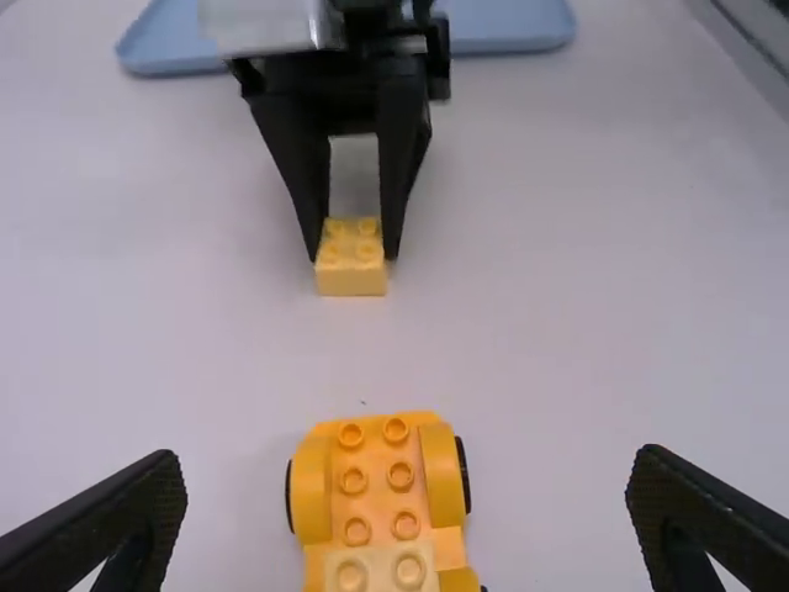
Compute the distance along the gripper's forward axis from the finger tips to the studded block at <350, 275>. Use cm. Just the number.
14.3
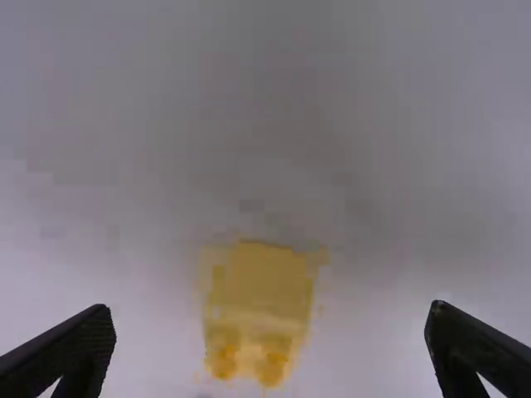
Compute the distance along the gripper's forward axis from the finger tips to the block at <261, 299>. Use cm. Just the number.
1.3
